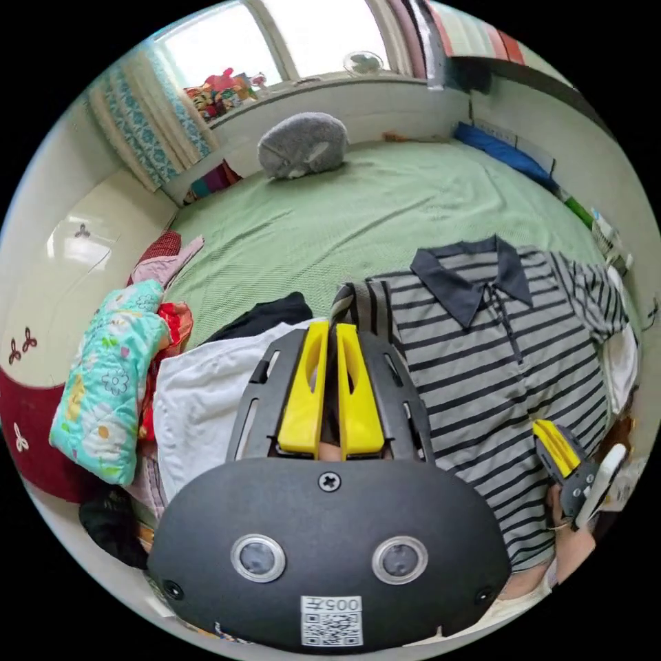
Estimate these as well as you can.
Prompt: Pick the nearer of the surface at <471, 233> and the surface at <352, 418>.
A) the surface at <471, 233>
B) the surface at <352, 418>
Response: B)

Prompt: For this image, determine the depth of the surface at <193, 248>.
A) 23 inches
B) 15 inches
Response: A)

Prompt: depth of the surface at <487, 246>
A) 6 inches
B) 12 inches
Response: B)

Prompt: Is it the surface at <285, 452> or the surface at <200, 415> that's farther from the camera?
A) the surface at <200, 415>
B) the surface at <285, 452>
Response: A)

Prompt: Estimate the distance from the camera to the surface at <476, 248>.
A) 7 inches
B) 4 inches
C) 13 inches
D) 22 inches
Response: C)

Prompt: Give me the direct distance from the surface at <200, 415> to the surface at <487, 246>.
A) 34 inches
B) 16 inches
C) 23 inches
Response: C)

